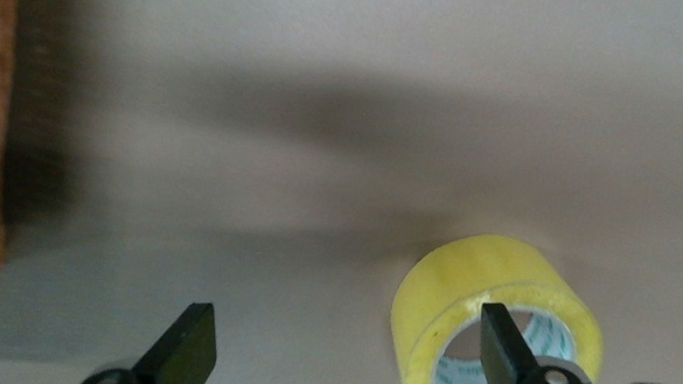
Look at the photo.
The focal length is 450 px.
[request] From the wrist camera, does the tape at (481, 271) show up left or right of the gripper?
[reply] Right
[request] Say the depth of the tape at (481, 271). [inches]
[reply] About 9.2 in
